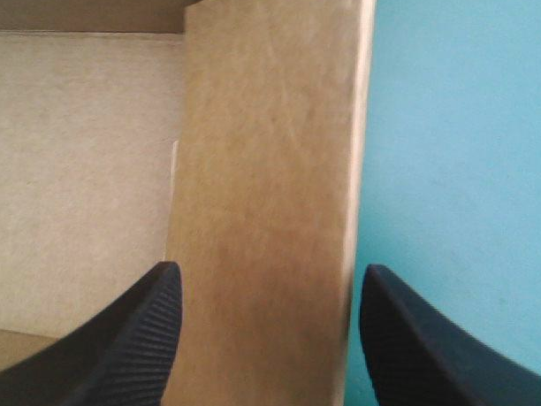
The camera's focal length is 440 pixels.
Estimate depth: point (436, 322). about 91 millimetres
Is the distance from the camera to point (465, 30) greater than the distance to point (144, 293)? yes
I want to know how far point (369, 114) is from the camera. about 226 millimetres
